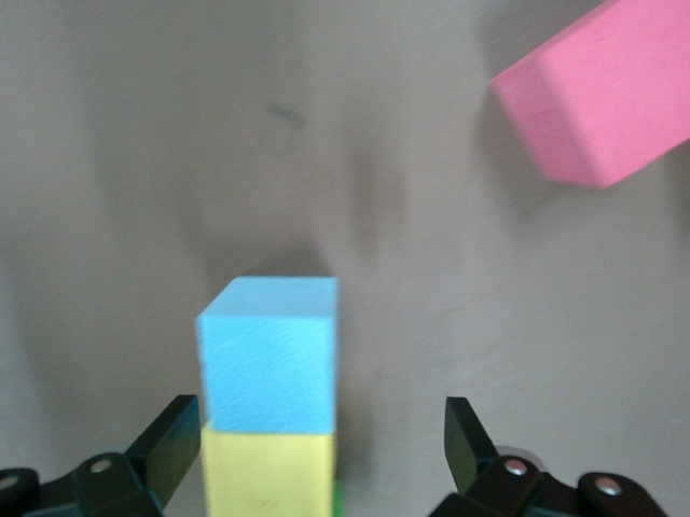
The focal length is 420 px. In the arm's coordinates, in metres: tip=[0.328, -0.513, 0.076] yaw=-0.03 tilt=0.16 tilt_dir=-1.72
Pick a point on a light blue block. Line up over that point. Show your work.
Light blue block: at (266, 334)
Where the gripper would land: (325, 394)
Gap right in the picture: about -0.025 m
Gap up in the picture: about 0.028 m
Picture right, in the arm's axes = (cos(yaw), sin(yaw)) = (cos(-0.03), sin(-0.03)) = (1.000, -0.030)
Picture up, in the arm's axes = (-sin(yaw), cos(yaw)) = (0.030, 1.000)
Move = gap right * picture right + gap up * picture up = -0.025 * (1.000, -0.030) + 0.028 * (0.030, 1.000) = (-0.024, 0.029) m
Target = tip + move = (0.328, -0.513) + (-0.024, 0.029) = (0.304, -0.484) m
Length of the move = sqrt((-0.024)^2 + 0.029^2) = 0.038 m
Lined up to begin with (within 0.02 m)? 0.038 >= 0.02, so no
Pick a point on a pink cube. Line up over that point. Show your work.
Pink cube: at (597, 101)
Where the gripper would land: (325, 394)
Gap right in the picture: about 0.106 m
Gap up in the picture: about 0.120 m
Picture right, in the arm's axes = (cos(yaw), sin(yaw)) = (cos(-0.03), sin(-0.03)) = (1.000, -0.030)
Picture up, in the arm's axes = (-sin(yaw), cos(yaw)) = (0.030, 1.000)
Move = gap right * picture right + gap up * picture up = 0.106 * (1.000, -0.030) + 0.120 * (0.030, 1.000) = (0.110, 0.117) m
Target = tip + move = (0.328, -0.513) + (0.110, 0.117) = (0.438, -0.396) m
Length of the move = sqrt(0.110^2 + 0.117^2) = 0.161 m
Lined up to begin with (within 0.02 m)? 0.161 >= 0.02, so no
